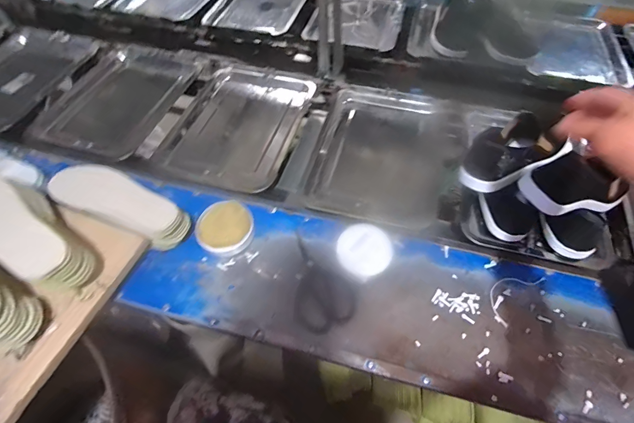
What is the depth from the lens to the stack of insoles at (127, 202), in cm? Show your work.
Edges: (57, 172), (187, 233)
Real size parallel to the image plane ≈ 27.3 cm
Apparent size = sqrt((187 - 57)^2 + (233 - 172)^2) = 144 px
Focal length ≈ 330 px
Depth = focal length * real size / apparent size = 330 * 27.3 / 144 = 62.6 cm
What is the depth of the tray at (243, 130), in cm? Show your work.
Edges: (256, 70), (205, 184)
Real size parallel to the image plane ≈ 28.9 cm
Apparent size = sqrt((256 - 205)^2 + (184 - 70)^2) = 125 px
Depth = focal length * real size / apparent size = 330 * 28.9 / 125 = 76.3 cm
